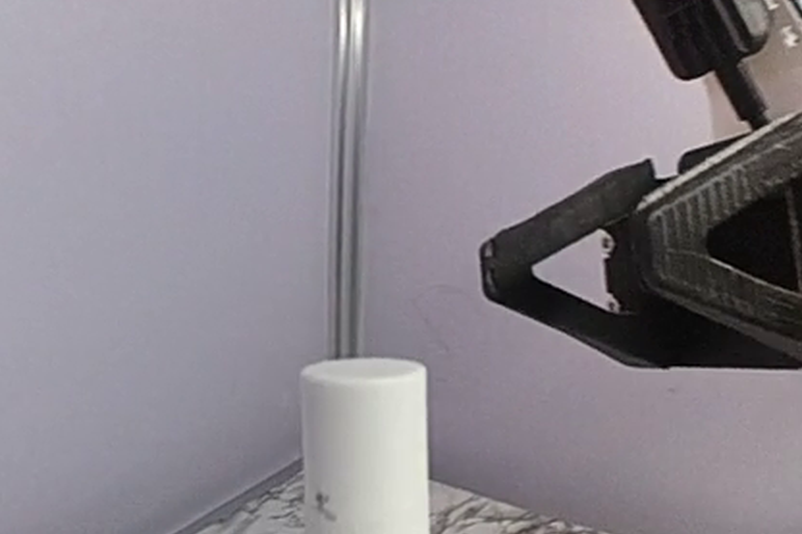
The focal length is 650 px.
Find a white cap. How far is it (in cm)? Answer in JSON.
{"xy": [365, 405], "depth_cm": 7.4}
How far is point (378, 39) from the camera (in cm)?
79.6
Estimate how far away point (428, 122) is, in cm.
78.3
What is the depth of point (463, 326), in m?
0.82
